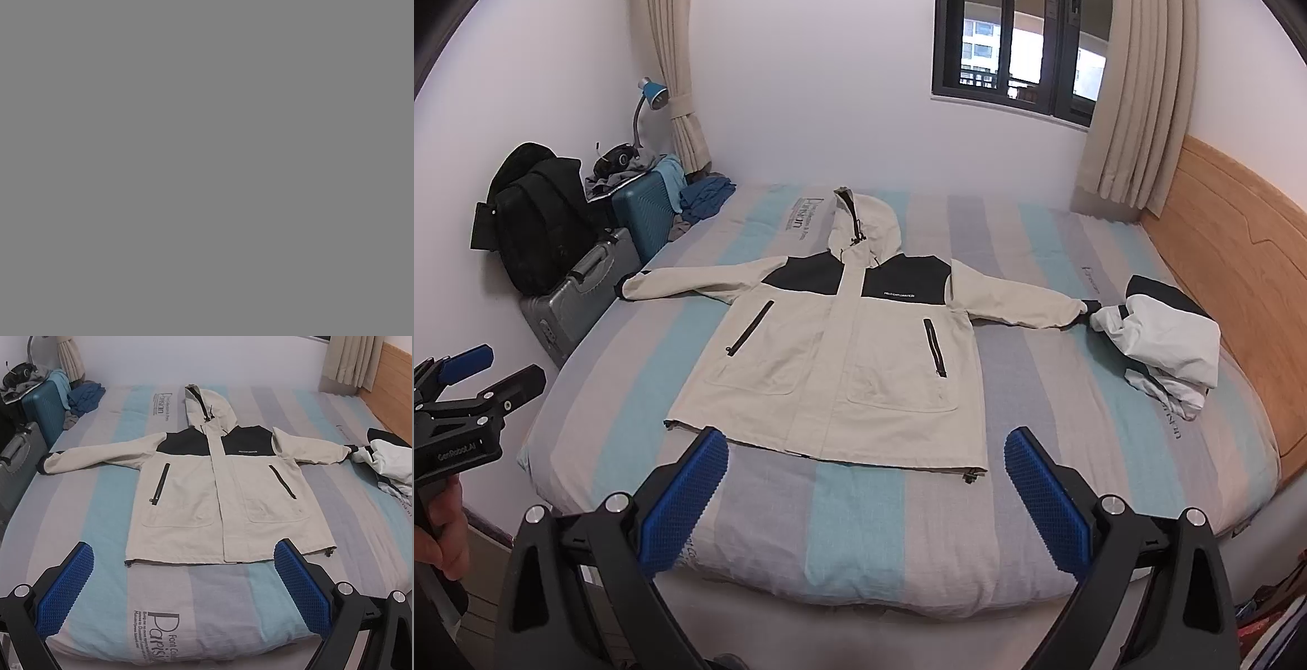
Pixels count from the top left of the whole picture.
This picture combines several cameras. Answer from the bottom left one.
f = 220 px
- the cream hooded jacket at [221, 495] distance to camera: 699 mm
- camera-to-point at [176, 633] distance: 427 mm
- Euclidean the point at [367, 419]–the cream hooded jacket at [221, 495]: 1326 mm
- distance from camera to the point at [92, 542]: 553 mm
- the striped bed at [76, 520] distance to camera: 595 mm
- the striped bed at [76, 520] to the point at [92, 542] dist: 104 mm
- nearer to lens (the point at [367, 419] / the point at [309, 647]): the point at [309, 647]
